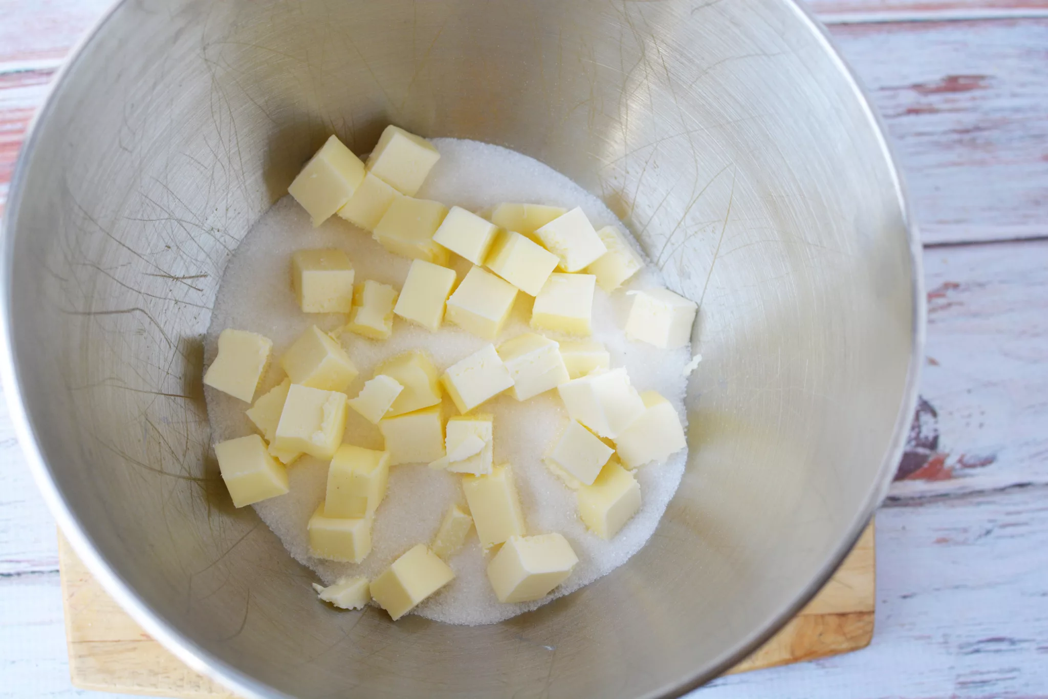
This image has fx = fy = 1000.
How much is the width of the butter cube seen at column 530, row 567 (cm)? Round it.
About 2 centimeters
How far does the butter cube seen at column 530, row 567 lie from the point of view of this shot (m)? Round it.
About 0.25 meters
